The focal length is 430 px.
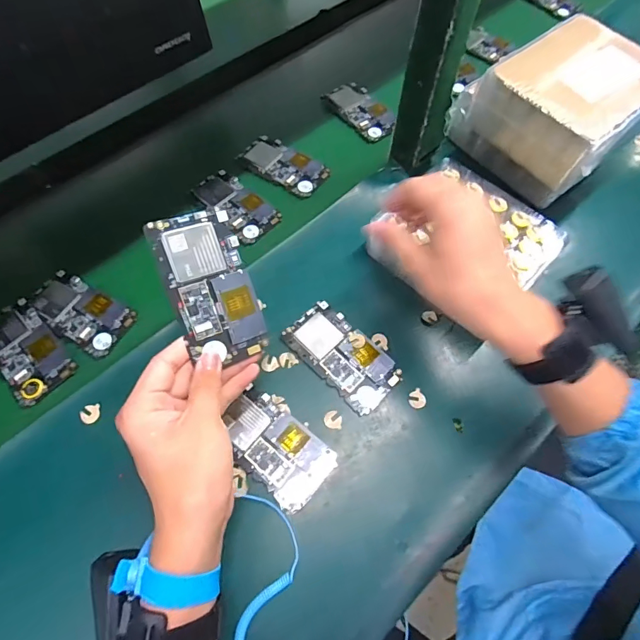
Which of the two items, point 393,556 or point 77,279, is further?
point 77,279

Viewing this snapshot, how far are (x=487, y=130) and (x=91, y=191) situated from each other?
0.58m

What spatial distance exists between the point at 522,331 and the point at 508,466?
6.59 inches

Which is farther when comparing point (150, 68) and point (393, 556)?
point (150, 68)

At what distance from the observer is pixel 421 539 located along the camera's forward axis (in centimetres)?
38.7

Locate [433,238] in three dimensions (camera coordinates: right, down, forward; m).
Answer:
(0.091, -0.066, 0.343)

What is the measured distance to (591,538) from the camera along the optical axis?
19.50 inches

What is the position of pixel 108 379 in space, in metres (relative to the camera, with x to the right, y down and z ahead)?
(-0.228, 0.064, 0.460)

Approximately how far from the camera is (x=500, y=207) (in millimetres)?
482

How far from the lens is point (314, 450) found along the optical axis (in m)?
0.41

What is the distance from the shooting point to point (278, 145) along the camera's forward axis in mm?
620

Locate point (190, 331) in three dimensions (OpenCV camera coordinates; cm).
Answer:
(-10.4, 0.9, 34.4)

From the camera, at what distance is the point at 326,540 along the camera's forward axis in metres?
0.39

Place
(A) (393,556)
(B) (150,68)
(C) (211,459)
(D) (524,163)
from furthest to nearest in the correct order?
(B) (150,68) > (D) (524,163) > (A) (393,556) > (C) (211,459)

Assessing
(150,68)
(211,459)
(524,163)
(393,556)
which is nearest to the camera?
(211,459)

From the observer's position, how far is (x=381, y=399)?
443 mm

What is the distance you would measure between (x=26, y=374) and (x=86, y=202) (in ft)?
1.07

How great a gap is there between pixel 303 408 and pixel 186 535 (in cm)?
17.9

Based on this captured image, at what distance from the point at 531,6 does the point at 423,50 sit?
0.55 m

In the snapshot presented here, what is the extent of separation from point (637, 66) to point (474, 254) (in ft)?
1.04

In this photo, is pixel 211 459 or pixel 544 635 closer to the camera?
pixel 211 459

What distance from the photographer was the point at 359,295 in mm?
543

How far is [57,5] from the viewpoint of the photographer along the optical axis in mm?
454
